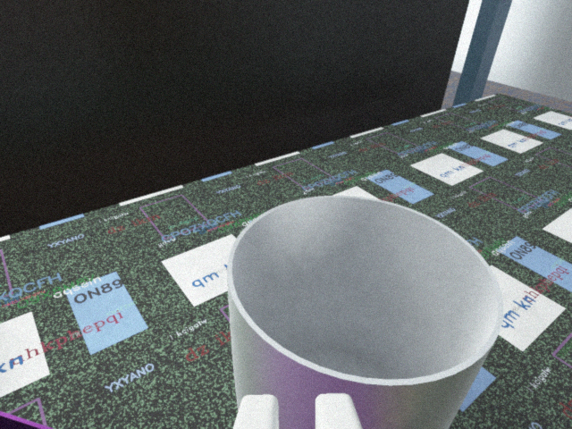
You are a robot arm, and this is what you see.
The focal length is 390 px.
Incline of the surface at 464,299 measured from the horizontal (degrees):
90°
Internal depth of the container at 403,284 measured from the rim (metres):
0.140 meters
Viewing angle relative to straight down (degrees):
56°
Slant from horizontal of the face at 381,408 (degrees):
90°
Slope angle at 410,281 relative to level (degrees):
89°
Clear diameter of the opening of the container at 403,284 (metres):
0.123 meters
